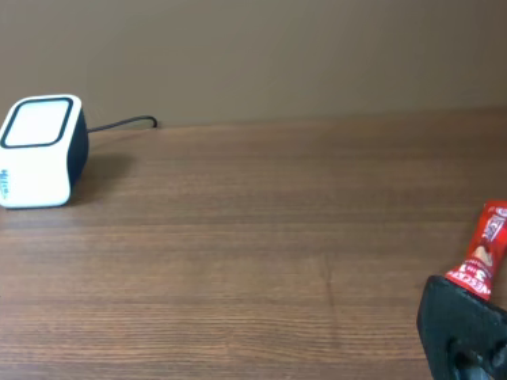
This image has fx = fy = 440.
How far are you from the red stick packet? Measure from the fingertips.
About 15.0 in.
